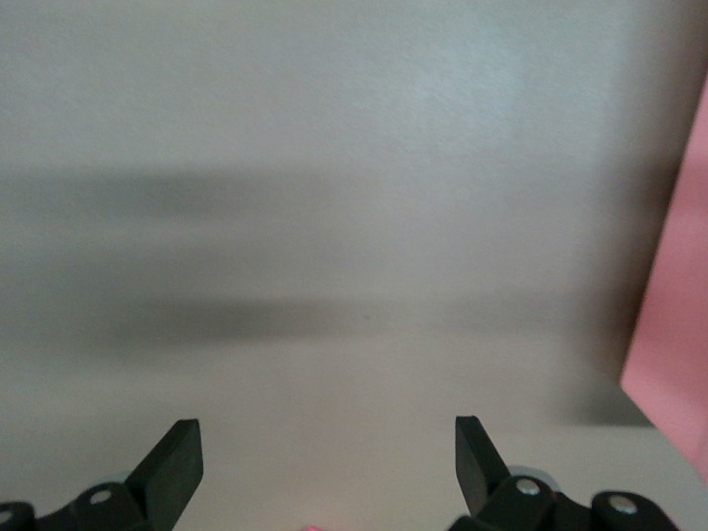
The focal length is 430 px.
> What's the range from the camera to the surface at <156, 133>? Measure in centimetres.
Roughly 27.6 cm from the viewpoint.
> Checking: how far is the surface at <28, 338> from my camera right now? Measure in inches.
Around 12.3 in.
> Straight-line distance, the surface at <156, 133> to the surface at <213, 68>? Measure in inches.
It's about 2.2 in.
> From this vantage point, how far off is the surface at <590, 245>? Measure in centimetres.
About 30.9 cm.
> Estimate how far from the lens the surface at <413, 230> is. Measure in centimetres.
About 30.1 cm.
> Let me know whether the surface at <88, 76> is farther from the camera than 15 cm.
Yes
